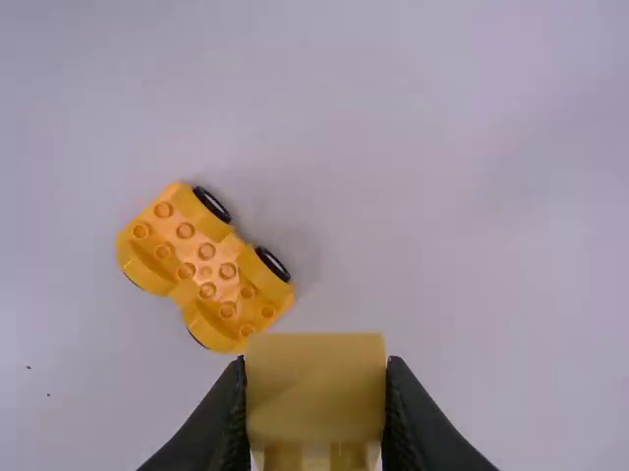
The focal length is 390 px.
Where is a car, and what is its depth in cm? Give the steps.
Location: (182, 252)
Edges: (143, 210), (264, 329)
Apparent size = sqrt((264 - 143)**2 + (329 - 210)**2) = 170 px
Actual size ~ 9.0 cm
Distance from the camera = focal length * actual size / apparent size = 390 * 9.0 / 170 = 20.6 cm
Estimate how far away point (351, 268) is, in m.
0.24
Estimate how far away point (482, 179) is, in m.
0.24
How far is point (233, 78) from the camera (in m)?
0.22
